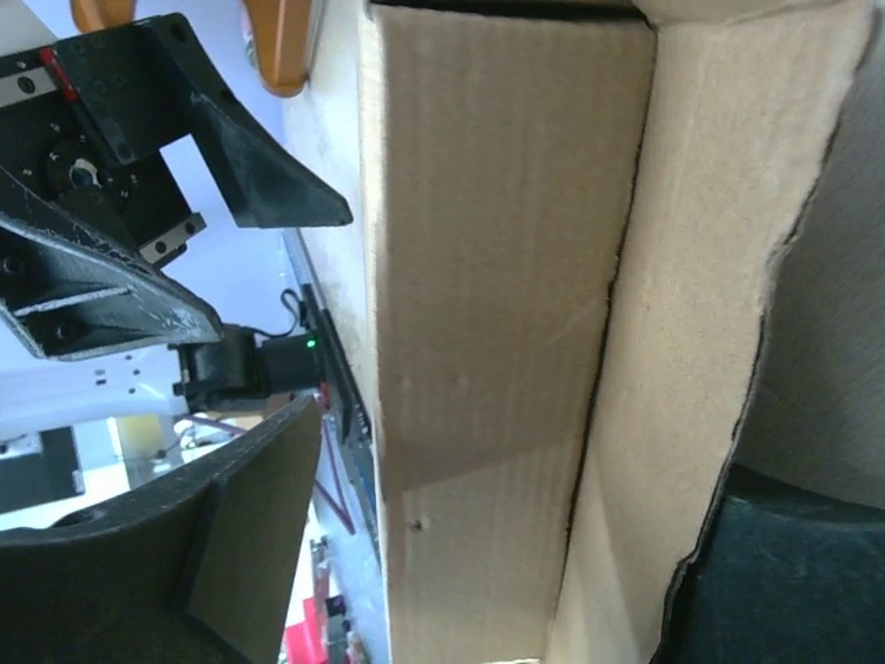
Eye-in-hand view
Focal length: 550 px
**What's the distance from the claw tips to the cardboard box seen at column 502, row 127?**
Approx. 83 mm

